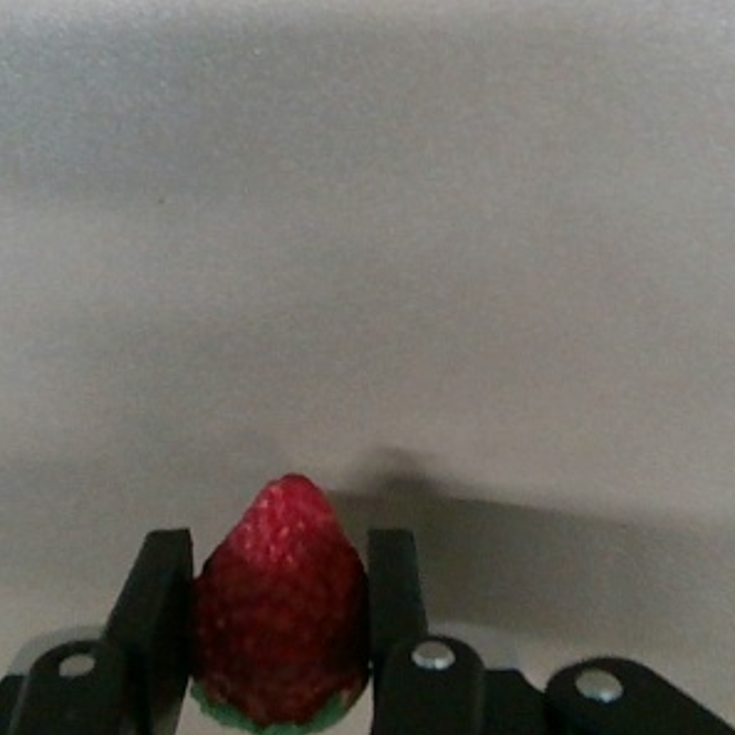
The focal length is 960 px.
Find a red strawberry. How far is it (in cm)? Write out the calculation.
Location: (278, 592)
Opposite edges: (274, 481), (281, 733)
Apparent size = √((281 - 274)² + (733 - 481)²) = 252 px
True size ≈ 3.6 cm
Distance = focal length × true size / apparent size = 960 × 3.6 / 252 = 13.7 cm
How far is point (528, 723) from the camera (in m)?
0.111
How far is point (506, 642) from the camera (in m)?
0.169
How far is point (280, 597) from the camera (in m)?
0.140
